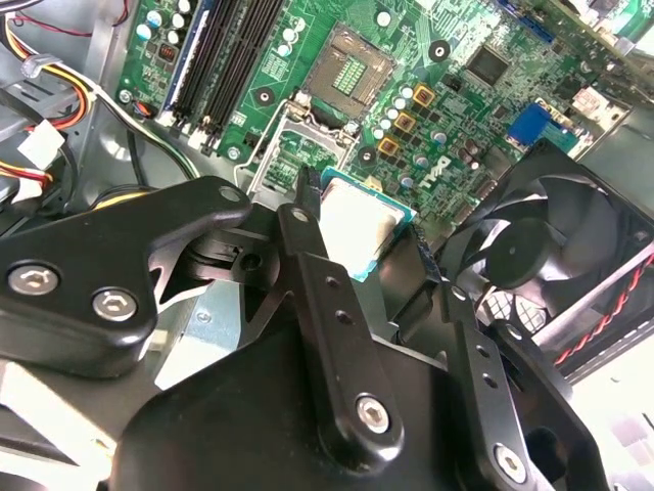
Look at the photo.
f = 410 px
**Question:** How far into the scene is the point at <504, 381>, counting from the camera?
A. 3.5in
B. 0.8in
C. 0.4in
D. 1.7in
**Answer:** A

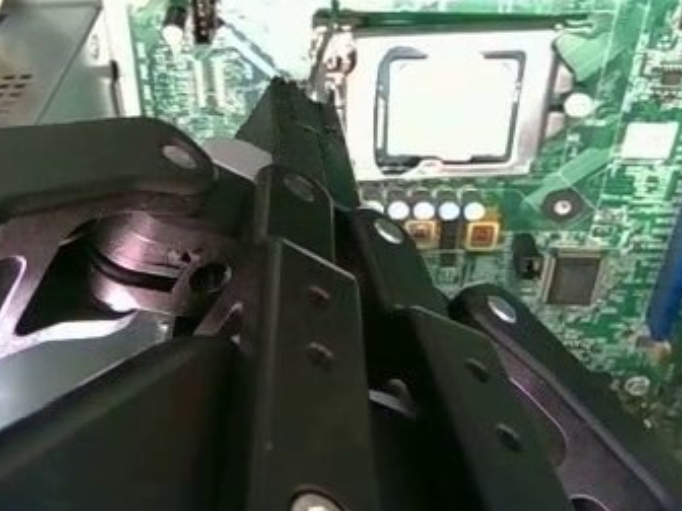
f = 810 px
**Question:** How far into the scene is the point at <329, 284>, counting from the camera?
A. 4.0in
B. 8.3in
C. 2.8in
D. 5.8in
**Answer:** A

